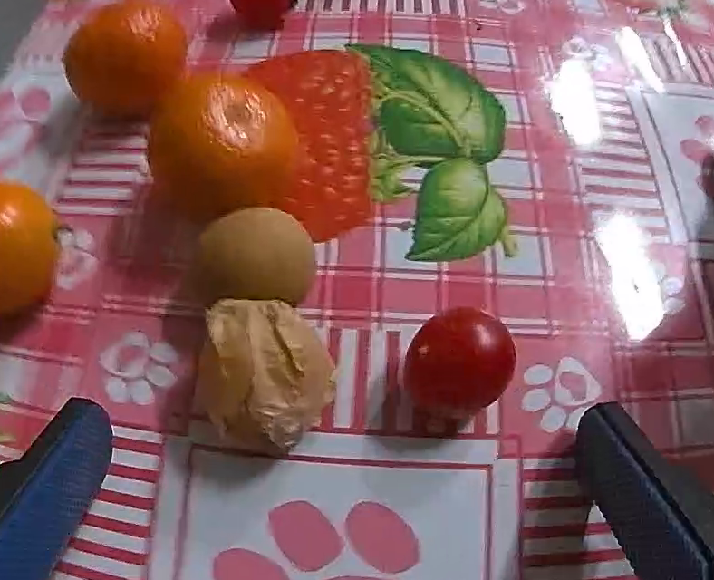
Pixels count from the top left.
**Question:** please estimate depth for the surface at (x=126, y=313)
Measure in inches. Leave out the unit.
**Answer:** 5.1

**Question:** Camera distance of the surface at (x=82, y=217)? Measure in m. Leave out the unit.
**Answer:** 0.142

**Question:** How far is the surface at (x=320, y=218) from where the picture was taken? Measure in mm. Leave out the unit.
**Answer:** 141

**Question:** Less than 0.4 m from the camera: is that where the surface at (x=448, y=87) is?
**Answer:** yes

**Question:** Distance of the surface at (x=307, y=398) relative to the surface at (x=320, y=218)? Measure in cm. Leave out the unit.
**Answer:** 5.5

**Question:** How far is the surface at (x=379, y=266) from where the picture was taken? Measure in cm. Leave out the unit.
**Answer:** 13.5

